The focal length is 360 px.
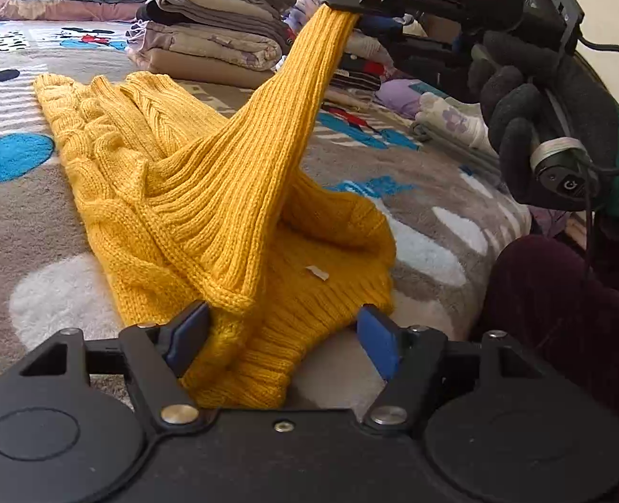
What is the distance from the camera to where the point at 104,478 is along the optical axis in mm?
40

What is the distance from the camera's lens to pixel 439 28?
1.069 metres

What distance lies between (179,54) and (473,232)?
0.490 m

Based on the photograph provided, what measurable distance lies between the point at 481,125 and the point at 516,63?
20.51 inches

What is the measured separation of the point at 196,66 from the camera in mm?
480

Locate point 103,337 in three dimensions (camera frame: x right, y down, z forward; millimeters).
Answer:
(-90, 40, 134)

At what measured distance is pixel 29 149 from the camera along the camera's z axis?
0.202m

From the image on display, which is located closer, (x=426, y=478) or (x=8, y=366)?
(x=426, y=478)

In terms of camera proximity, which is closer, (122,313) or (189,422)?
(189,422)

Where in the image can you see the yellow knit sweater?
(207, 189)

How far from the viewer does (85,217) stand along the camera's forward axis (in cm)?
16.4

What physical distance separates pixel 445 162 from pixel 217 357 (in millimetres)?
581

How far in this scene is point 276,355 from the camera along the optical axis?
0.488 feet

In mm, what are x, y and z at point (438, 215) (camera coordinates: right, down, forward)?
(150, -40, 392)

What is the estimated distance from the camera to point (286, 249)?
0.693ft

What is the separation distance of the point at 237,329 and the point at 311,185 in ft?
0.384

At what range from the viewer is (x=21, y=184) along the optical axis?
0.572 feet

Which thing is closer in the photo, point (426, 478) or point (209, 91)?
point (426, 478)
